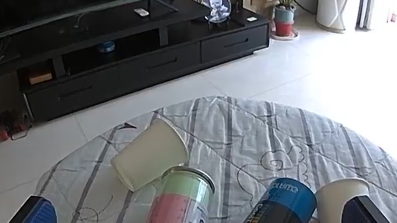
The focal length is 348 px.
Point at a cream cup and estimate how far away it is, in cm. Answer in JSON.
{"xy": [151, 154], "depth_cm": 44.6}
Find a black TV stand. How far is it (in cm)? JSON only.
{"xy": [115, 67], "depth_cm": 176.9}
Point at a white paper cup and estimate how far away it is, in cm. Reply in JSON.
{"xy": [334, 218], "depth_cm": 35.0}
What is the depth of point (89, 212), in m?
0.42
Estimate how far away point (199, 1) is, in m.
2.30
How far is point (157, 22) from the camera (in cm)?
184.0
